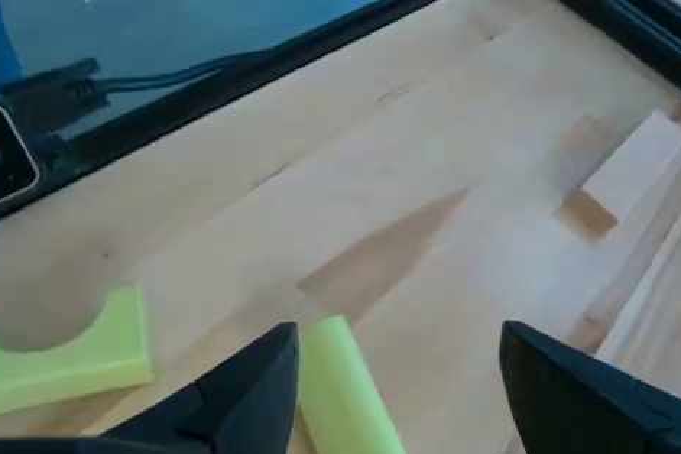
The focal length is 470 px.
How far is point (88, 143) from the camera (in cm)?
22.0
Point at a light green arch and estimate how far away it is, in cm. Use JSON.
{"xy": [41, 379], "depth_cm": 14.6}
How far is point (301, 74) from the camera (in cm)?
28.1
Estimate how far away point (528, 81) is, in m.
0.333
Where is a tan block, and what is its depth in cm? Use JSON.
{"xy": [629, 172], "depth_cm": 29.4}
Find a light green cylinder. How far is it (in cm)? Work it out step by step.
Pixel: (349, 398)
Opposite edges: (303, 419), (376, 388)
Size in pixels = √((376 - 303)² + (419 - 388)²) = 79 px
True size ≈ 2.9 cm
Depth = focal length × true size / size in pixels = 470 × 2.9 / 79 = 17.3 cm
